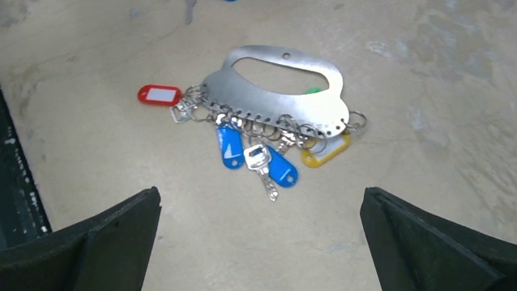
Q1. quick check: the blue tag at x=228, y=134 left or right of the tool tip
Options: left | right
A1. left

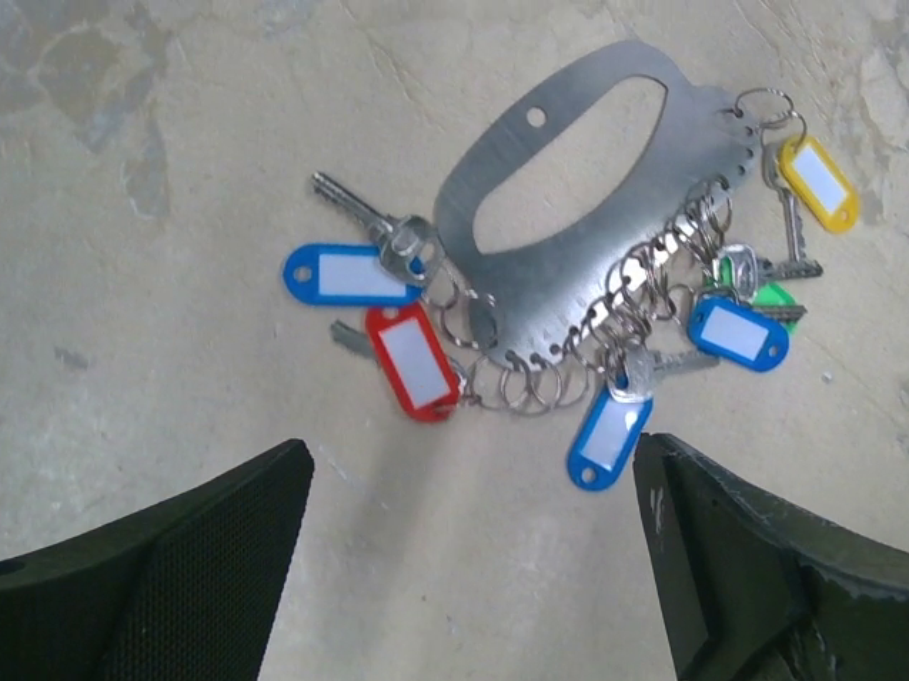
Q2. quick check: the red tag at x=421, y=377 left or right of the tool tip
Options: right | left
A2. left

